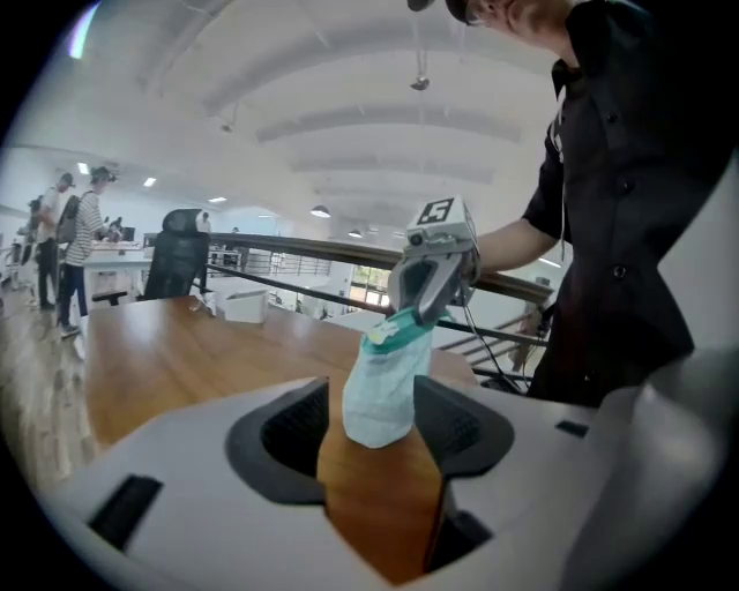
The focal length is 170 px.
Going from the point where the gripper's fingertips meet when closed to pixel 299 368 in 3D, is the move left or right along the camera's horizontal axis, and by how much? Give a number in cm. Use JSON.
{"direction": "left", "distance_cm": 14.3}

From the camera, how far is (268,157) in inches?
133.92

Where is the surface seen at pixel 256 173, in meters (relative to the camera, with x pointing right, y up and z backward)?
(-2.839, 2.962, -3.363)

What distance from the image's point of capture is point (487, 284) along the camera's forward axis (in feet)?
1.940

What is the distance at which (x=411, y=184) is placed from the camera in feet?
13.500

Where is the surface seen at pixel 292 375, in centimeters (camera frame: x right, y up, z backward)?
(-13.8, -14.9, -27.5)

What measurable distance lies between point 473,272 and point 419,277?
78 mm

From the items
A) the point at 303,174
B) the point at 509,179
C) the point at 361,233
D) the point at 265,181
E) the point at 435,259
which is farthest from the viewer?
the point at 361,233

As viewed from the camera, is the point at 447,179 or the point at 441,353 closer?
the point at 441,353

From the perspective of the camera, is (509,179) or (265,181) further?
(265,181)

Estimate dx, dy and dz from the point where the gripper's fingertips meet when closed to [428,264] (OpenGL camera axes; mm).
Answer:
(67, 88, -104)

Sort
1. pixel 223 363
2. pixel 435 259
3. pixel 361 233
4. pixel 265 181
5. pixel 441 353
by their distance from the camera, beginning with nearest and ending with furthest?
pixel 435 259
pixel 223 363
pixel 441 353
pixel 265 181
pixel 361 233

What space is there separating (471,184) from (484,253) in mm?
4494

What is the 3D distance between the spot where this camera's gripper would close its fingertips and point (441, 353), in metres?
0.445

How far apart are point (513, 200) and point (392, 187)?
3.240 m

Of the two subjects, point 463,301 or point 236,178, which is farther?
point 236,178

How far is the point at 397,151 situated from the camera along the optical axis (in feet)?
10.559

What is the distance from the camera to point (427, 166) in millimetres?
3415

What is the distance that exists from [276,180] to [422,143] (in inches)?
151.19

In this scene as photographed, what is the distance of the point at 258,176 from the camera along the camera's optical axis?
3.421 m

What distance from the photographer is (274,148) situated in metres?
3.245

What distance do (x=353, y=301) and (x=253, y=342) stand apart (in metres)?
0.446

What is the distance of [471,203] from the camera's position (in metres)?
3.888

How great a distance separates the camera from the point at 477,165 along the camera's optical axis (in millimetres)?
2865

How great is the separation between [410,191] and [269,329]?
16.897ft

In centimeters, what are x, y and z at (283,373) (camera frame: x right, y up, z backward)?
(-15.6, -14.6, -27.4)

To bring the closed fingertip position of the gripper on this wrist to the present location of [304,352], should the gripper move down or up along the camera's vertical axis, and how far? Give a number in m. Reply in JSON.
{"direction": "down", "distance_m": 0.082}
